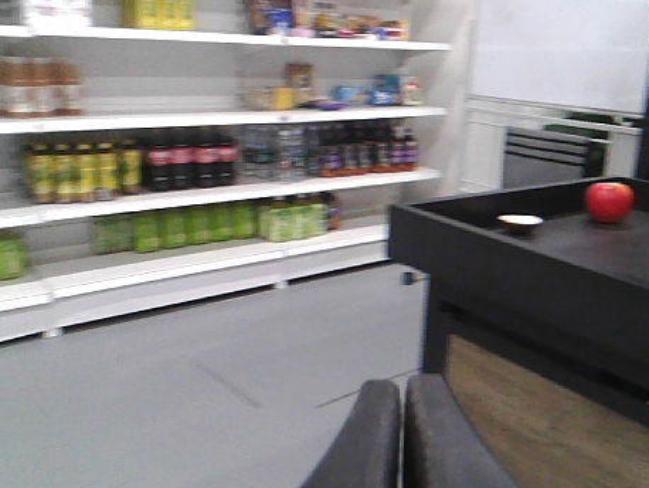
Looking at the picture, what's the actual width of the dark apple at 610,200? Roughly is fine.
Answer:
10cm
From where this photo was taken, how far away is the dark apple at 610,200? Roughly is fine.
Answer:
144cm
